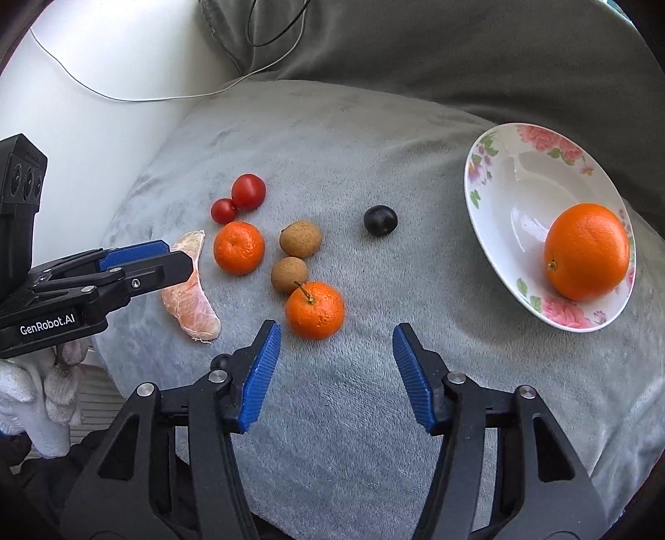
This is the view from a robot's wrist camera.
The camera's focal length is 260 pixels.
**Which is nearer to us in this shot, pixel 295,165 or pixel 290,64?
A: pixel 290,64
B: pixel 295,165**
B

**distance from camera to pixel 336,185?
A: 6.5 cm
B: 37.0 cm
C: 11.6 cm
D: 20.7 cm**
D

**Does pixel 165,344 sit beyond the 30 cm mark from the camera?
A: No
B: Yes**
A

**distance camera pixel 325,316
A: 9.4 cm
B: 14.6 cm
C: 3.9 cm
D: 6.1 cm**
B

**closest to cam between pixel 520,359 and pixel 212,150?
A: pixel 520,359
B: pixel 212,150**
A

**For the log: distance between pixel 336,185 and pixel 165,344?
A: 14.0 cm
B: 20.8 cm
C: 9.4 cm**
B

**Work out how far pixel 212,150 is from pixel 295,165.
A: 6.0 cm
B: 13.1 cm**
B

